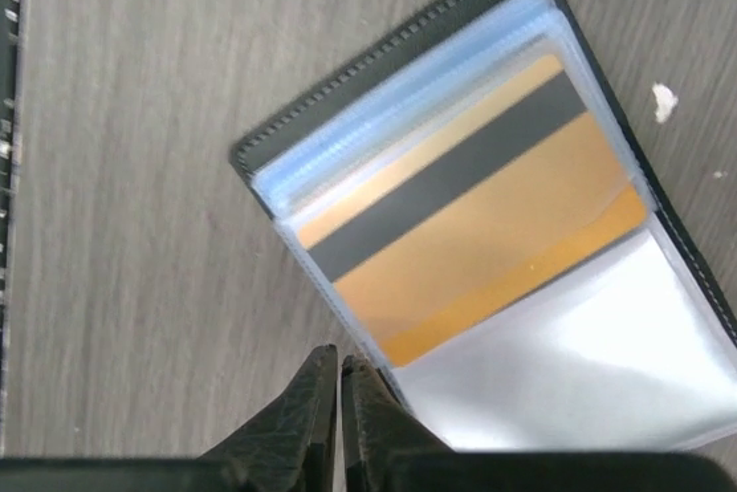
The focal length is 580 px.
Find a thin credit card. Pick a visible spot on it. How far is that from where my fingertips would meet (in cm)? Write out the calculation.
Where the fingertips would meet: at (336, 364), depth ≈ 14.9 cm
Thin credit card: at (505, 198), depth ≈ 16.0 cm
Forward = object depth − fingertip depth = 16.0 − 14.9 = 1.1 cm
Right of the fingertips ≈ 4.7 cm
Down from the fingertips ≈ -4.5 cm
Straight-line distance = √(forward² + right² + down²) = √(1.1² + 4.7² + (-4.5)²) = 6.6 cm
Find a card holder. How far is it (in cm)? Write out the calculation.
Pixel: (451, 181)
Edge pixels: (358, 337), (655, 179)
Apparent size = √((655 − 358)² + (337 − 179)²) = 336 px
Actual size ≈ 10.0 cm
Depth = focal length × actual size / apparent size = 580 × 10.0 / 336 = 17.3 cm
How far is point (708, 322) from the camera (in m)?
0.169
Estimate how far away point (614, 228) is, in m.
0.160
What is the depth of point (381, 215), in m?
0.165
